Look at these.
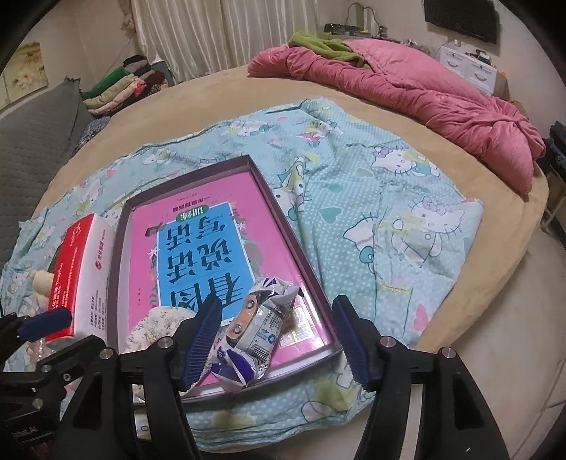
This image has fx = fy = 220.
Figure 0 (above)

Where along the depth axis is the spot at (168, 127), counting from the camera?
About 0.583m.

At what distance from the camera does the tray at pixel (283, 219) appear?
About 0.247m.

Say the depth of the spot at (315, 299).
About 0.207m.

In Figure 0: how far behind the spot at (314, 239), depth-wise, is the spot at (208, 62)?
About 1.619m.

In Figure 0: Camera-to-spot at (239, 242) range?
About 0.261m.

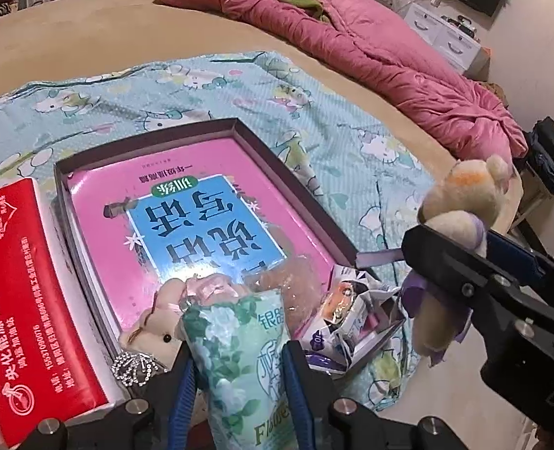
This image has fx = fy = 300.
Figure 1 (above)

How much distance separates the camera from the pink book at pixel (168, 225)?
About 0.270m.

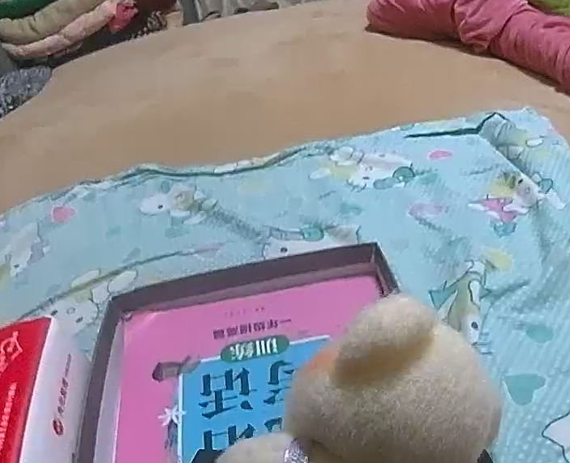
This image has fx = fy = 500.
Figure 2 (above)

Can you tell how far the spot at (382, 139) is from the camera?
About 0.635m.

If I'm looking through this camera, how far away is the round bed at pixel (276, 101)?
About 0.826m.

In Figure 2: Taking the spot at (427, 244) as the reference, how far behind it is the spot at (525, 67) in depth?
About 0.376m.

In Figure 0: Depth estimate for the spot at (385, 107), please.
About 0.508m.

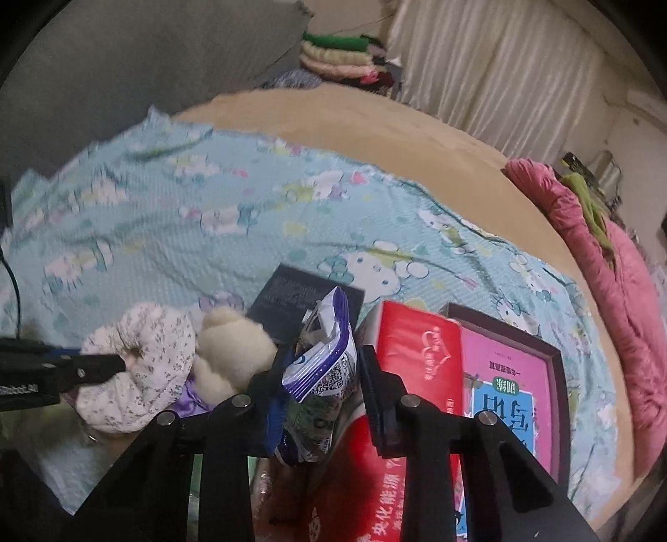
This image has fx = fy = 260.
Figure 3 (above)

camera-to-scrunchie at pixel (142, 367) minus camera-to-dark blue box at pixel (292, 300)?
About -0.069m.

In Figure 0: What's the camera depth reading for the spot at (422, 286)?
About 0.195m.

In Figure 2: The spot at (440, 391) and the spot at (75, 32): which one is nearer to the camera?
The spot at (440, 391).

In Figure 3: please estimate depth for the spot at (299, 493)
About 0.126m.

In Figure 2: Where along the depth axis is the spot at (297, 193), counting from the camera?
About 0.564m.

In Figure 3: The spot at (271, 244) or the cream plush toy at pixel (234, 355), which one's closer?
The cream plush toy at pixel (234, 355).

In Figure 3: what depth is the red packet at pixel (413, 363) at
About 0.143m.

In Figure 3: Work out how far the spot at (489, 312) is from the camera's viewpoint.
About 0.318m.

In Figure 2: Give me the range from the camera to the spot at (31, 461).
About 0.232m.

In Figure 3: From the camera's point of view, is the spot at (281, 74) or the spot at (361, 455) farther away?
The spot at (281, 74).

